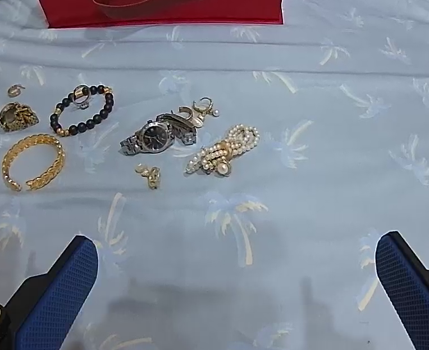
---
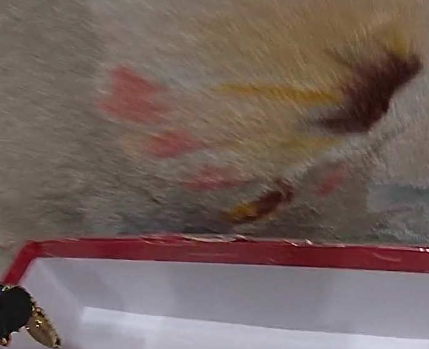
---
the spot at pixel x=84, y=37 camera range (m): 0.178
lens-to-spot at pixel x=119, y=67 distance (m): 0.187
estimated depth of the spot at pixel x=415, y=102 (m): 0.159
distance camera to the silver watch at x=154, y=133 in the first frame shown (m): 0.271
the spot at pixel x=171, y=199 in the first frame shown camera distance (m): 0.245
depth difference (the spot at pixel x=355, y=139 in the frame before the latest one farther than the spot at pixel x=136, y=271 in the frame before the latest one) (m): 0.061
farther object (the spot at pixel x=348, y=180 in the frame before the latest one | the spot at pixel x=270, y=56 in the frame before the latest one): spot at pixel x=270, y=56 in the frame before the latest one
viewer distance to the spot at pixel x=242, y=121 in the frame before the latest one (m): 0.290
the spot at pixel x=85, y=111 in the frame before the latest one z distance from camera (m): 0.309
